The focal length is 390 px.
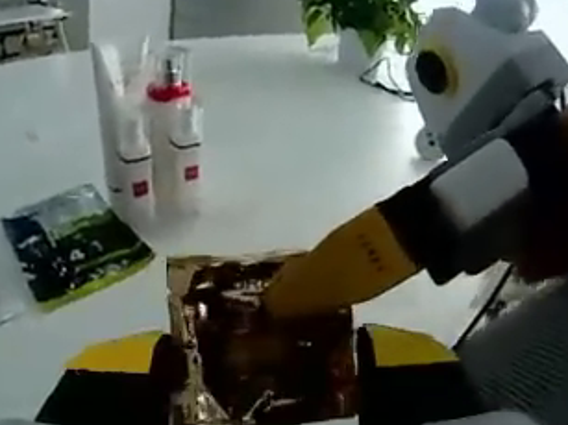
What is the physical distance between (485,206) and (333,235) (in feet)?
0.166

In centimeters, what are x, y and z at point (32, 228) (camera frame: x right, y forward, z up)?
(-24.5, 32.8, -2.4)

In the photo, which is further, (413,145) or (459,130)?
(413,145)

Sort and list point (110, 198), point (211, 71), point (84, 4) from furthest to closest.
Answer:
point (84, 4)
point (211, 71)
point (110, 198)

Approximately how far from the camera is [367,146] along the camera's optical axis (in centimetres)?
61.5

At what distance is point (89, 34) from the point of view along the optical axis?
7.271ft

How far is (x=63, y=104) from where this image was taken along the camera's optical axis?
0.604 metres

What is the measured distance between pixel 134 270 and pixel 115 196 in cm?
8.6

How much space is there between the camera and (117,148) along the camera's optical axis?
0.322 metres

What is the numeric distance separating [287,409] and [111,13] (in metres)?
2.817

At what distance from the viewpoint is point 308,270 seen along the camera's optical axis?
0.124 meters

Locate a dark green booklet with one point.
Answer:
(74, 242)

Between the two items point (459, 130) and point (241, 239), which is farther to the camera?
point (241, 239)

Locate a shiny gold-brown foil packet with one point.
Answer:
(259, 335)

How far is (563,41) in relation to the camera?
1.612 metres

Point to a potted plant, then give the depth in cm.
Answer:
(359, 2), 93.9 cm

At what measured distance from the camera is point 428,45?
170 millimetres

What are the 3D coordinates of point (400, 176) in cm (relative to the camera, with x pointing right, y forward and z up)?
(16.6, 53.8, 4.8)

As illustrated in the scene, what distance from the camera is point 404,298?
33.7 centimetres

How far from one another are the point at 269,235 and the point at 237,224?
0.035m
